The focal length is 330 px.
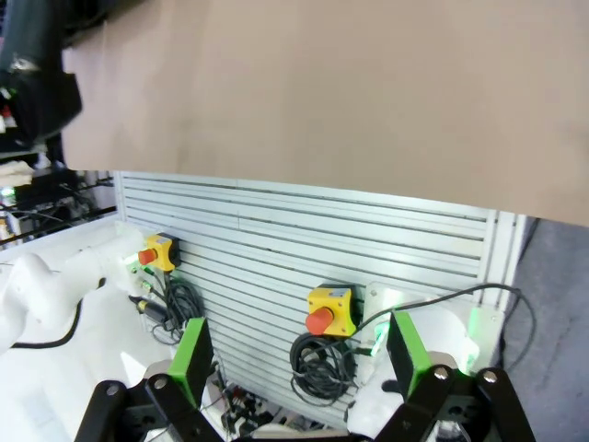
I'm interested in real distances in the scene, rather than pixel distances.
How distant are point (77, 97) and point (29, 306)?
556mm

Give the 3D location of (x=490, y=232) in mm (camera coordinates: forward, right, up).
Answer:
(441, 293, -7)

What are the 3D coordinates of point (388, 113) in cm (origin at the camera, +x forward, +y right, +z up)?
(35.1, 10.5, 12.7)

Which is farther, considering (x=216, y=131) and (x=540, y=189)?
(x=216, y=131)

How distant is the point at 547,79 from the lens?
24.6 centimetres

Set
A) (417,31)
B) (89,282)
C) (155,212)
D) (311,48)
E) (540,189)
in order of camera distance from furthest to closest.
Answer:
(155,212)
(89,282)
(311,48)
(417,31)
(540,189)

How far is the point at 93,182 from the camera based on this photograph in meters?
2.549

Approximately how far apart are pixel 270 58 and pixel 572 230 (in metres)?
1.198

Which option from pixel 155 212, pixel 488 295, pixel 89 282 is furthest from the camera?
pixel 155 212

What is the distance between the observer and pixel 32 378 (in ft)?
2.892

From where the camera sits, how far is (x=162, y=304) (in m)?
0.931

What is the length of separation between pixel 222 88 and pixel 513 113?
1.278 ft

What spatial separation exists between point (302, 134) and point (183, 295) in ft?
2.041

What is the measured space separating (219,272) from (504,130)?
670mm

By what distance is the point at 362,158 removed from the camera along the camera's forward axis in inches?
15.08

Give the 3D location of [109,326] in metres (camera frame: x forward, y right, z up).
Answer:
(1.113, -0.715, -0.380)

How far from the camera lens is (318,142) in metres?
0.406

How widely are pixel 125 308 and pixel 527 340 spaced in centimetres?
161.1

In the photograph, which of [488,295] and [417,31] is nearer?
[417,31]

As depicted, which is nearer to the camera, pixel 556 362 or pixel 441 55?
pixel 441 55

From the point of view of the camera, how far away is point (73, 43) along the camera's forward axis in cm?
68.2

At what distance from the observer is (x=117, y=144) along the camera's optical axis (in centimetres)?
64.9

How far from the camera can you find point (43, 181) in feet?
7.809
